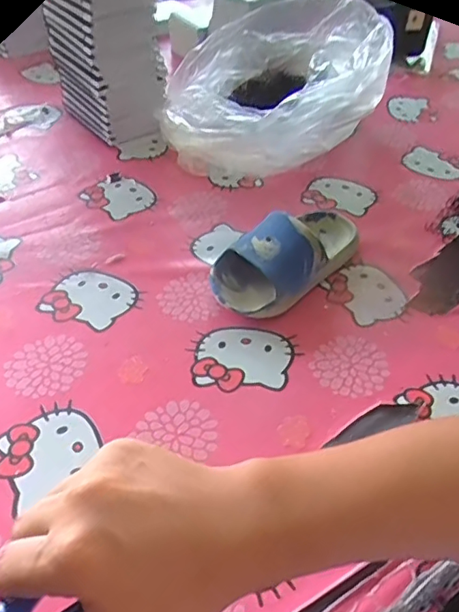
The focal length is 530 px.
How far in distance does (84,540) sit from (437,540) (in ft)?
0.545

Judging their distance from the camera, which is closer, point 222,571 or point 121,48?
point 222,571

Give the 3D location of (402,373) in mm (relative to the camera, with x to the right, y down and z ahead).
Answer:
(146, 57, 451)

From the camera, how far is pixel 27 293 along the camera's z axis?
1.668 ft

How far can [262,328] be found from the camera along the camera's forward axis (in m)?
0.477

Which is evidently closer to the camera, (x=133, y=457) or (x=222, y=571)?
(x=222, y=571)

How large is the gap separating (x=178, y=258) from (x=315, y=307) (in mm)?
151

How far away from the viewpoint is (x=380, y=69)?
2.214ft

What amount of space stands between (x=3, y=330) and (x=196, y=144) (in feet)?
1.033

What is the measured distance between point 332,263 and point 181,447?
23.7 centimetres

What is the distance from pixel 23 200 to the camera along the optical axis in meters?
0.613

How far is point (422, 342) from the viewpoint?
1.558 ft

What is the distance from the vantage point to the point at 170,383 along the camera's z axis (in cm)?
43.9

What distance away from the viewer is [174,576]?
0.656ft

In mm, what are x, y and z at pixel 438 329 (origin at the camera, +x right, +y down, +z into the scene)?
(191, 22, 488)

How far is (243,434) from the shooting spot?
16.01 inches

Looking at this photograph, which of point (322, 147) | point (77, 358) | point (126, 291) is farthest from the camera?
point (322, 147)

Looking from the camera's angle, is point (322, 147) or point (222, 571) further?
point (322, 147)

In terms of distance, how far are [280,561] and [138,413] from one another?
8.71 inches

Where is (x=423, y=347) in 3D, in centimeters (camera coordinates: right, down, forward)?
(17.1, 3.7, 47.2)

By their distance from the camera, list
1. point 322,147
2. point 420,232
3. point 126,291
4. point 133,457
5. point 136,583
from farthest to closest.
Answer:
point 322,147
point 420,232
point 126,291
point 133,457
point 136,583

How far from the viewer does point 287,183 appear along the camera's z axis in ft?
2.152

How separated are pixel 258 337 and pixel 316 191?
0.794ft
